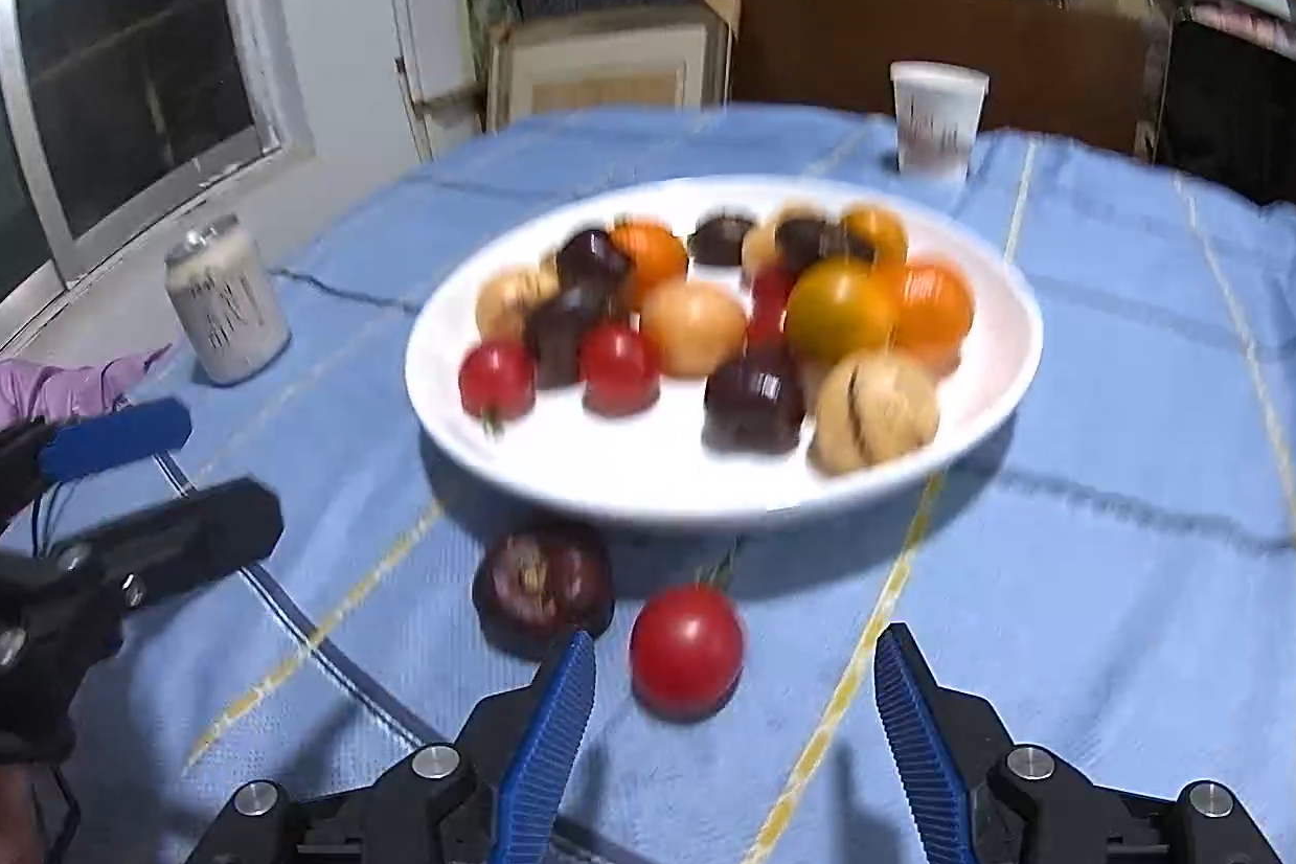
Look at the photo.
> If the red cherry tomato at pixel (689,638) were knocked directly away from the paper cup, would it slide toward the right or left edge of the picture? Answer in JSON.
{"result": "left"}
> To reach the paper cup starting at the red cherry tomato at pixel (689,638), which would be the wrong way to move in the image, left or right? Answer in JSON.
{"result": "left"}
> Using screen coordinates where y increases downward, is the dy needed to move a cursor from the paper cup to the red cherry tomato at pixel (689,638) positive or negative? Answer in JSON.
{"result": "positive"}
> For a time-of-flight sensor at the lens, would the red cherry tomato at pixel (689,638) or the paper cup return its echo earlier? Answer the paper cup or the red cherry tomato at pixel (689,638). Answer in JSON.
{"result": "the red cherry tomato"}
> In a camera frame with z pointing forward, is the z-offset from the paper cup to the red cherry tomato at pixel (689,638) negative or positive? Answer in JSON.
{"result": "negative"}
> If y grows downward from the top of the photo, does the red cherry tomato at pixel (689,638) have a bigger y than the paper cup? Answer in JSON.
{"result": "yes"}
